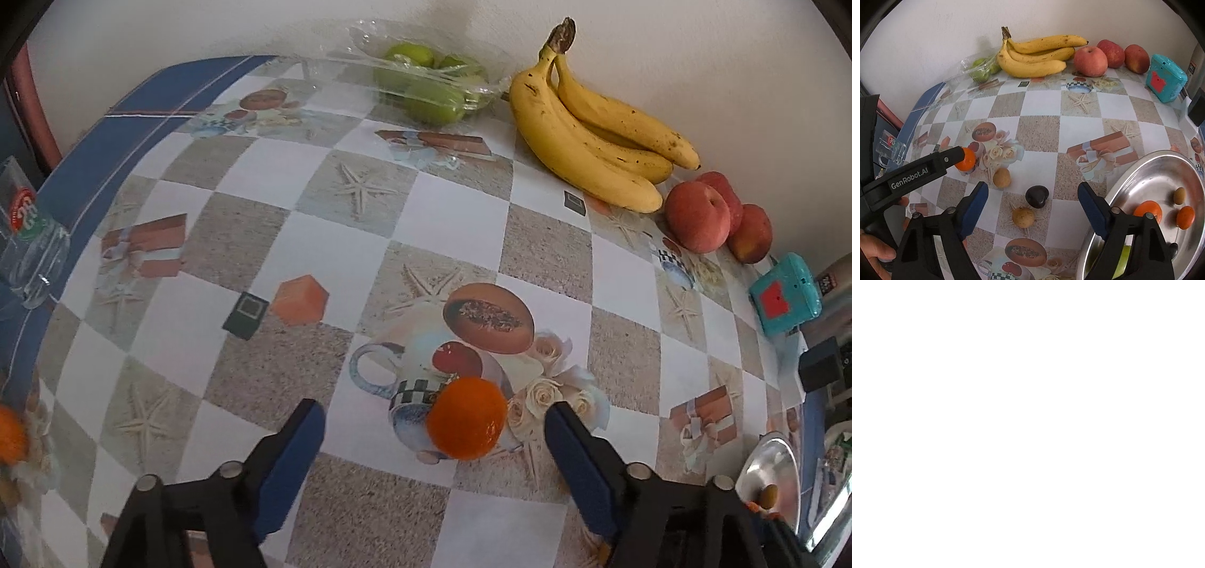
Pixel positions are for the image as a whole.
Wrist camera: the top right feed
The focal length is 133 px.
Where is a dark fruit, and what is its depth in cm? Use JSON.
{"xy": [1037, 196], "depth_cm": 13.9}
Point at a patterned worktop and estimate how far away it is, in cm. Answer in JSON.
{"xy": [1039, 129], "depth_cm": 19.7}
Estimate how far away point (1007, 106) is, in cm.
23.7
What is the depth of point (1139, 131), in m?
0.154
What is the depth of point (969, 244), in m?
0.139
